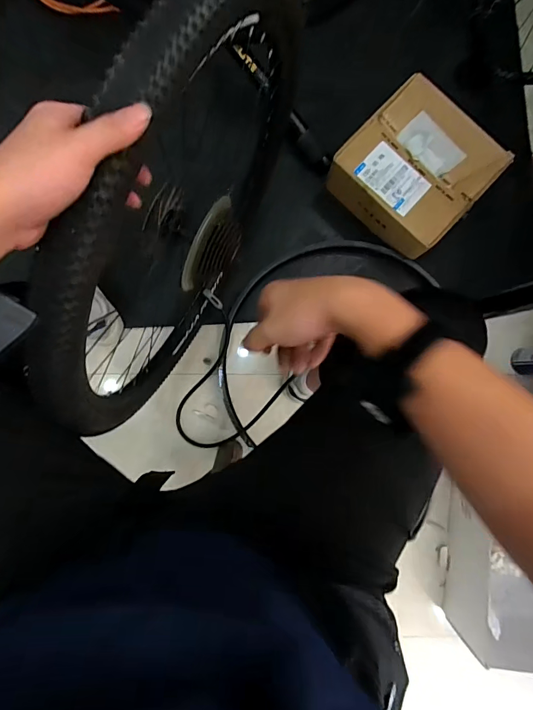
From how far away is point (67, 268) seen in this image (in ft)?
1.022

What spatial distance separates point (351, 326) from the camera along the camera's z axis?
0.295 m

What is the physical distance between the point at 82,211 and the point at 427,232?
72.9 centimetres

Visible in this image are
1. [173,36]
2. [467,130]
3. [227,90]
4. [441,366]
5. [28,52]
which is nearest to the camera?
[441,366]

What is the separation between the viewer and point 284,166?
3.046ft

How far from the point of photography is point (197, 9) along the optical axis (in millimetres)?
304

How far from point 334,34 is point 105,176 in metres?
1.054

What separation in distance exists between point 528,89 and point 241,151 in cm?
72.7

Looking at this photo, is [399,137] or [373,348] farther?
[399,137]

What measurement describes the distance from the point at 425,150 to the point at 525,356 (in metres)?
0.508

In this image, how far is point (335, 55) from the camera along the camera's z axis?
105.7cm

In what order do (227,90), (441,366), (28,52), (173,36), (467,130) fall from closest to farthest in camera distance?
(441,366) → (173,36) → (467,130) → (227,90) → (28,52)

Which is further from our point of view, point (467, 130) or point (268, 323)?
point (467, 130)

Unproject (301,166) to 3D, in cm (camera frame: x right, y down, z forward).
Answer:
(8.1, -44.0, 93.7)

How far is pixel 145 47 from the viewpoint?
289mm

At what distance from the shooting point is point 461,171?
0.857 m

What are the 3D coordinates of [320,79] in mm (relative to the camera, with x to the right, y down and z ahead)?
(144, -730, 1066)

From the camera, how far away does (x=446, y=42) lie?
1.015 m

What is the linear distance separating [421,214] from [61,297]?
0.749 m

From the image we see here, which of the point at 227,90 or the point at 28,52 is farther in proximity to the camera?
the point at 28,52

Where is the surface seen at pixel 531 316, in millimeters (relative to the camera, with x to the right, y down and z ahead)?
(607, -88, 923)

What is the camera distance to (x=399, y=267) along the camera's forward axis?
920mm

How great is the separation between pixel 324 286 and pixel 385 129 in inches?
28.12
